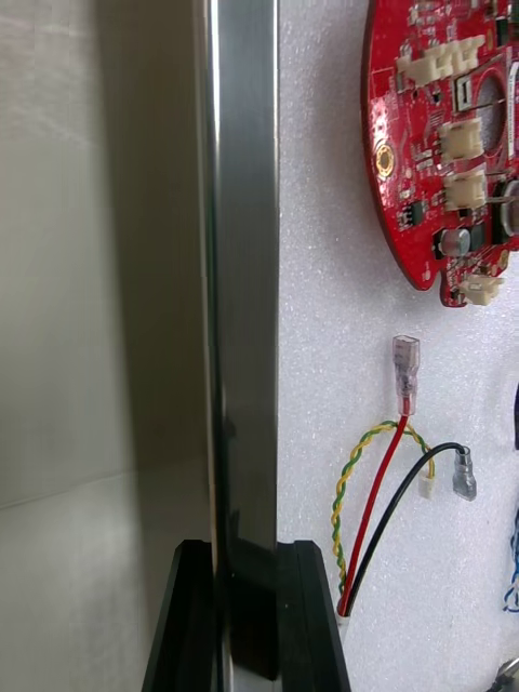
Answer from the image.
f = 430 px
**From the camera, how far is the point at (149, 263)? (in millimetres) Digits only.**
98

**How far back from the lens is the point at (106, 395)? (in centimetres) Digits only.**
9.9

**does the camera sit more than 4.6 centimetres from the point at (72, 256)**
yes

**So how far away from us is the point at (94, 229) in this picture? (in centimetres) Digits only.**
9.0

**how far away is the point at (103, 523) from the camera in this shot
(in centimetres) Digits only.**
10.6

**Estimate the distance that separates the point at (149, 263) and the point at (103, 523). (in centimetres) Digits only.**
6.5

